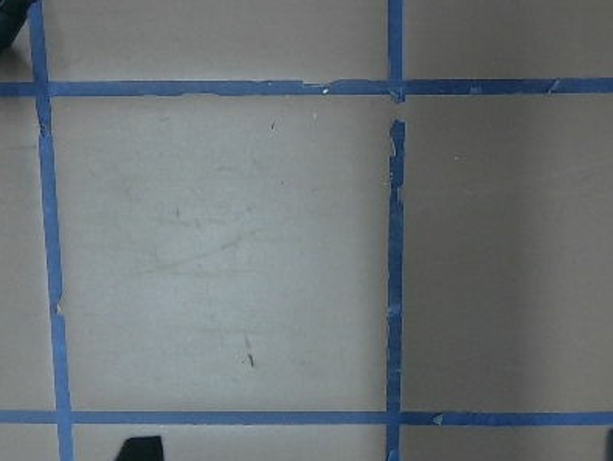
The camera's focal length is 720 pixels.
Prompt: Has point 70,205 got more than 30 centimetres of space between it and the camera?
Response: Yes

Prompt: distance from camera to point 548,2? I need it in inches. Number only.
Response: 18.0

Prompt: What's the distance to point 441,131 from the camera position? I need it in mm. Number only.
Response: 482

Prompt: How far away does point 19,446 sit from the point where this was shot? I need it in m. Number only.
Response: 0.548

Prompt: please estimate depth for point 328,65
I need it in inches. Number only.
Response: 18.7

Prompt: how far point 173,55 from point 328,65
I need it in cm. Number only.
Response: 10.4

